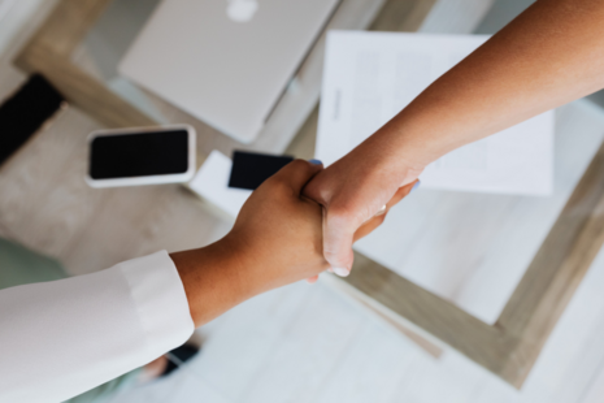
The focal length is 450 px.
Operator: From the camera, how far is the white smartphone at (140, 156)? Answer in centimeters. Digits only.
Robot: 59.1
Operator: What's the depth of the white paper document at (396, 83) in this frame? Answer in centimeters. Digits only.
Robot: 57.4
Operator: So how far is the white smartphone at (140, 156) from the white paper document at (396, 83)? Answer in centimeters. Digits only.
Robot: 34.2
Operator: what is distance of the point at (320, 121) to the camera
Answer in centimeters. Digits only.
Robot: 58.1
